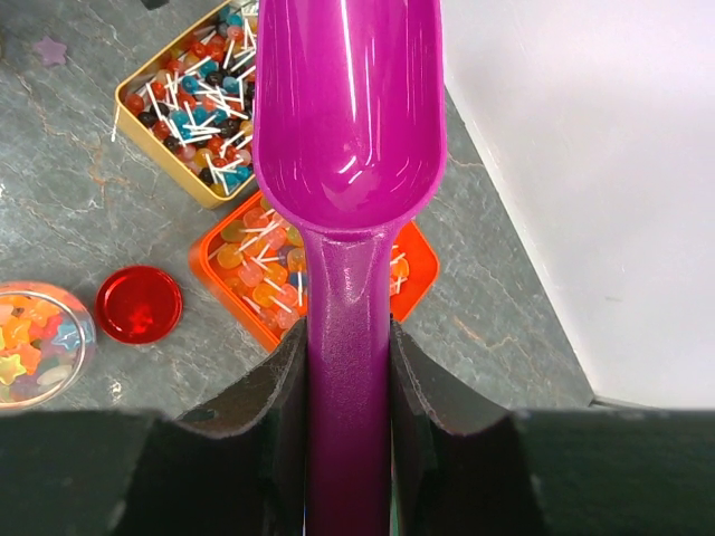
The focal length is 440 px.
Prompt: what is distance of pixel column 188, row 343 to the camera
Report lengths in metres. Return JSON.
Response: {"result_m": 0.384}

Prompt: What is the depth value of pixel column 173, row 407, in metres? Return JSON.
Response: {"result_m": 0.376}

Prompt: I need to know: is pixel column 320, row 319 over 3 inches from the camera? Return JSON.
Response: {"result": true}

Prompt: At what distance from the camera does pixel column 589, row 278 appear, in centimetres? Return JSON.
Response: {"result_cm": 59.3}

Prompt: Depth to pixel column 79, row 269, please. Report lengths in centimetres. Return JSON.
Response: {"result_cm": 34.4}

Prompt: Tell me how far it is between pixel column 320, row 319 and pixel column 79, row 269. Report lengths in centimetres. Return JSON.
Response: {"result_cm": 31.5}

